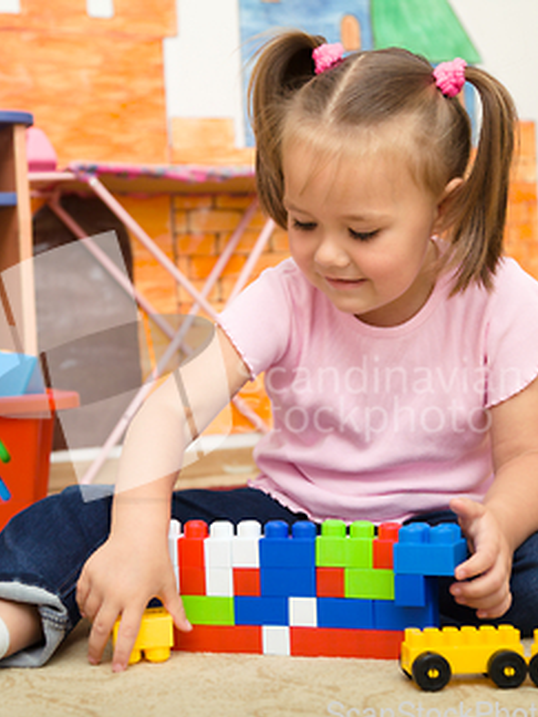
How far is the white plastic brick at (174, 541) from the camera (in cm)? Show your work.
Endpoints: (178, 520), (174, 569)
Actual span ≈ 3.7 cm
Apparent span = sqrt((178 - 174)^2 + (569 - 520)^2) = 49 px
Focal length ≈ 930 px
Distance = focal length * actual span / apparent span = 930 * 3.7 / 49 = 70.2 cm
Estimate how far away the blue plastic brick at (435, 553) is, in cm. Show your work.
Endpoints: (393, 550), (468, 550)
Actual span ≈ 5.0 cm
Apparent span = 468 - 393 = 75 px
Distance = focal length * actual span / apparent span = 930 * 5.0 / 75 = 62.0 cm
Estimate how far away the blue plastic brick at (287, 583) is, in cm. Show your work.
Endpoints: (260, 582), (315, 582)
Actual span ≈ 4.0 cm
Apparent span = 315 - 260 = 55 px
Distance = focal length * actual span / apparent span = 930 * 4.0 / 55 = 67.6 cm
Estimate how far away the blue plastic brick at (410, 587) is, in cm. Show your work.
Endpoints: (410, 574), (410, 606)
Actual span ≈ 2.2 cm
Apparent span = 606 - 574 = 32 px
Distance = focal length * actual span / apparent span = 930 * 2.2 / 32 = 63.9 cm
